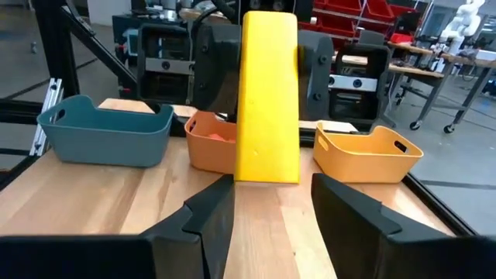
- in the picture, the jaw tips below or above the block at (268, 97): below
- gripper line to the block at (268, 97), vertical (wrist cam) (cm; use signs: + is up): +3.4
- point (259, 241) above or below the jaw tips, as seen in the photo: below
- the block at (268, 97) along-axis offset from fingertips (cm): 1.8
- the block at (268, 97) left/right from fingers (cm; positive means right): -0.2
